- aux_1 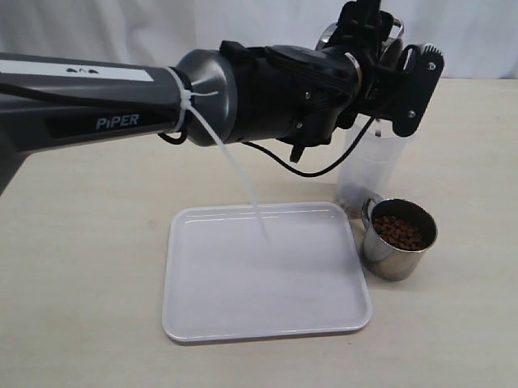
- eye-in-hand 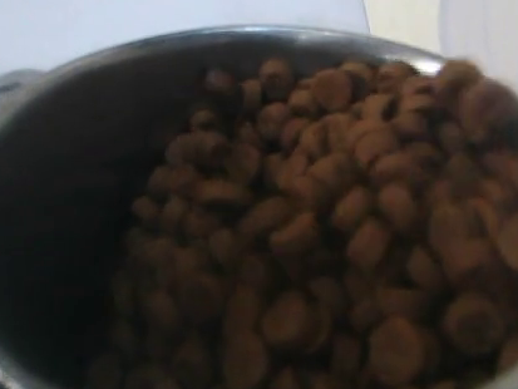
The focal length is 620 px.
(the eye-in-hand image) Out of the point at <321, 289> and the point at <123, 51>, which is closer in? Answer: the point at <321, 289>
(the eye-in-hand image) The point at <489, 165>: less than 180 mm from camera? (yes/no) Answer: yes
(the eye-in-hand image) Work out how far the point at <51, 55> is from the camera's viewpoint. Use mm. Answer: about 418 mm
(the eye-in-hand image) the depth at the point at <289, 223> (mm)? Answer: about 100 mm
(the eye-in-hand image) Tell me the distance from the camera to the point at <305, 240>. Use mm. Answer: about 95 mm
